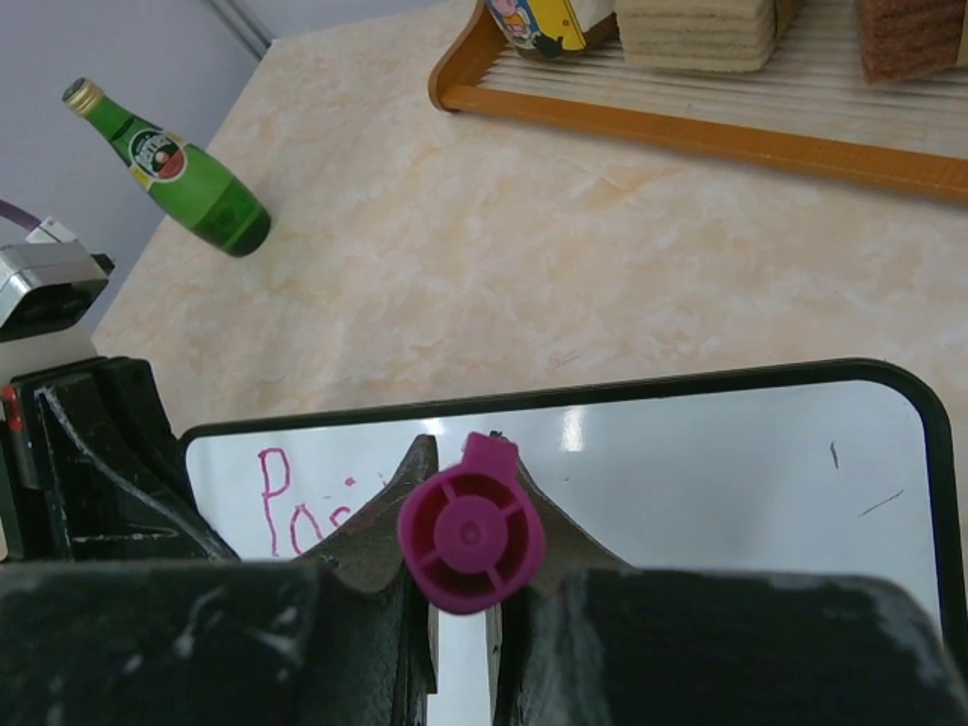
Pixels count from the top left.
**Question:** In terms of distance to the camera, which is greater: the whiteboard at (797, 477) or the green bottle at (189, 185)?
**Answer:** It would be the green bottle.

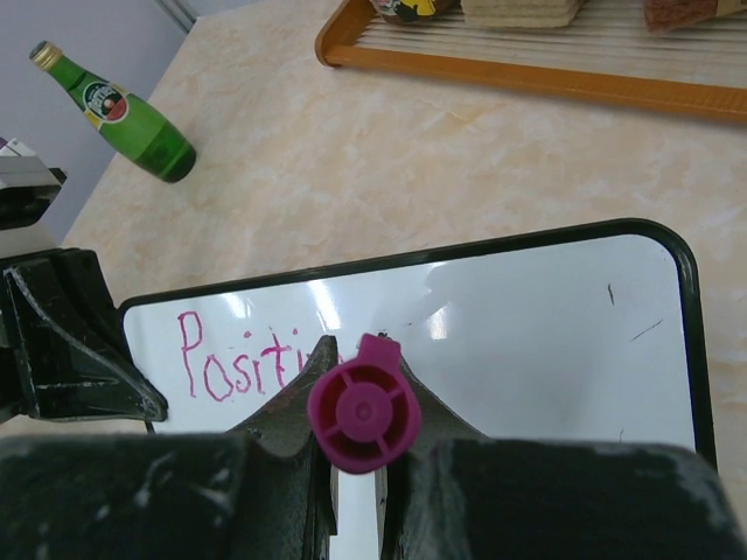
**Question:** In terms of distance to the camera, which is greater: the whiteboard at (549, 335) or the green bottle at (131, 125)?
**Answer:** It would be the green bottle.

